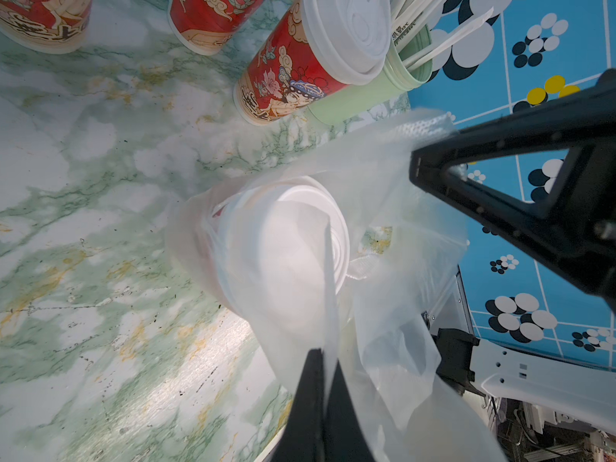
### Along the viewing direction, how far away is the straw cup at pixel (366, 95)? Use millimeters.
338 mm

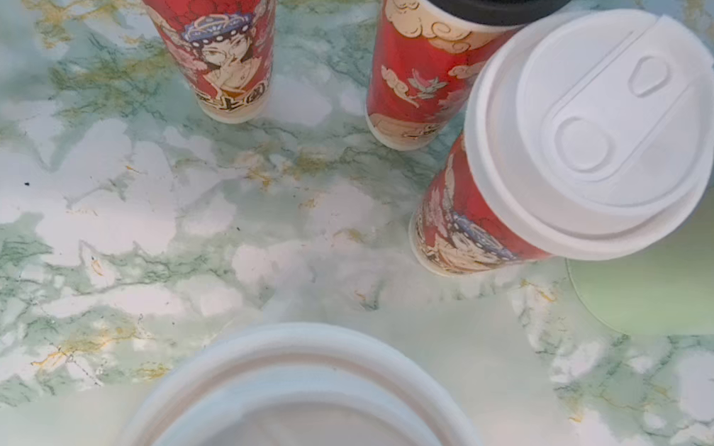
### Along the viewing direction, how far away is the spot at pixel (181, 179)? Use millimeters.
337 mm

